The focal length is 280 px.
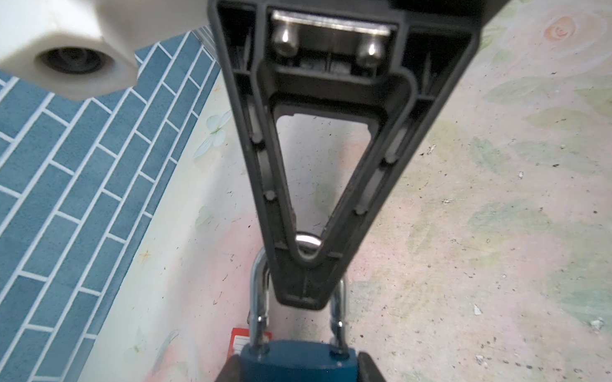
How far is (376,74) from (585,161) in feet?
0.814

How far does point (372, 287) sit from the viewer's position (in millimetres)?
256

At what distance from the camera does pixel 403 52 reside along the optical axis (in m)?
0.072

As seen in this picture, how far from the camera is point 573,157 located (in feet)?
0.755

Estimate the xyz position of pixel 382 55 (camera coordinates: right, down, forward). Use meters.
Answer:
(0.018, -0.031, 0.070)

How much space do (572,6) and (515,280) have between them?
0.893ft

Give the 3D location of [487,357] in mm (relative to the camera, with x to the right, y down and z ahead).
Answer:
(127, 109, 194)

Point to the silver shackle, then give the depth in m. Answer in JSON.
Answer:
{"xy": [259, 311], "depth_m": 0.090}

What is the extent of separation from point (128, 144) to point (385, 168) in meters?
0.584

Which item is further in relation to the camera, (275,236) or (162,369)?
(162,369)

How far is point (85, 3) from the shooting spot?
8.4cm

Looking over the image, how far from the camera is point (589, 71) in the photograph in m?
0.257

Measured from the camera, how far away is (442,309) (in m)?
0.221

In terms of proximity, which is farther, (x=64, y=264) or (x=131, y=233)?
(x=131, y=233)

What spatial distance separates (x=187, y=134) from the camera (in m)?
0.642

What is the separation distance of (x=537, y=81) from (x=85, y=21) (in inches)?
13.62

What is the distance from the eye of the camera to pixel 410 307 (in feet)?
0.765

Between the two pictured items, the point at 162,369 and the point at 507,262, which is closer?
the point at 507,262
